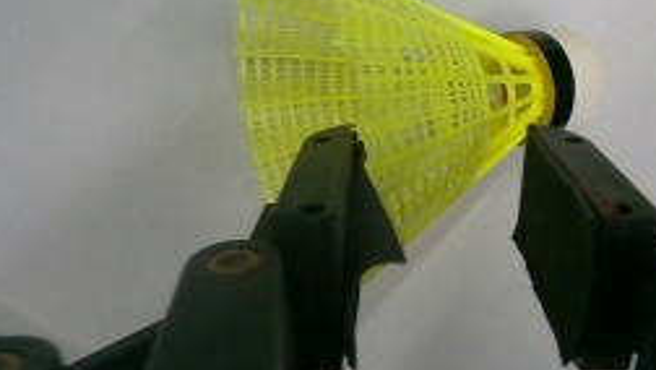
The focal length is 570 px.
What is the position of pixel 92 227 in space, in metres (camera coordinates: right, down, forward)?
(-0.052, 0.010, 0.136)

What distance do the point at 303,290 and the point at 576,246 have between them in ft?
0.135

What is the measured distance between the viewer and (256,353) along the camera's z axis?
2.45 inches

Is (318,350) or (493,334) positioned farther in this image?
(493,334)

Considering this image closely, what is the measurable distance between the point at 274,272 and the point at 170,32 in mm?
77

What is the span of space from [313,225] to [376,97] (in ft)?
0.100

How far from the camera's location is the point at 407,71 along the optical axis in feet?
0.319

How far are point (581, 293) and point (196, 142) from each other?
0.092 m

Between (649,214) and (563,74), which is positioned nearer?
(649,214)

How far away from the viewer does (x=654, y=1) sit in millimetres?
146

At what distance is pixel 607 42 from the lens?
146mm

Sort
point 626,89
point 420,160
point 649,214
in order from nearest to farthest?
point 649,214 → point 420,160 → point 626,89

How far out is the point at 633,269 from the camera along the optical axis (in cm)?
7.4

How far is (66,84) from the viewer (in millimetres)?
131

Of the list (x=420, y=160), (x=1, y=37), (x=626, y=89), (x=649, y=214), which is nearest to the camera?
(x=649, y=214)

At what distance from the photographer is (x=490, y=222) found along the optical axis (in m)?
0.149

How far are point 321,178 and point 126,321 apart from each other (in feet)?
0.245

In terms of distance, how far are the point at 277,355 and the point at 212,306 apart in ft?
0.041

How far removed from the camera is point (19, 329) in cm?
13.6

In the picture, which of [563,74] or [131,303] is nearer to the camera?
[563,74]

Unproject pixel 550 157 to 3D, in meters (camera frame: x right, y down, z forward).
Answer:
(0.038, -0.005, 0.093)

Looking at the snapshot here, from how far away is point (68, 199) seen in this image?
134 millimetres

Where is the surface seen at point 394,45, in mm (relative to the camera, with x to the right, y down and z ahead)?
(12, -24, 97)
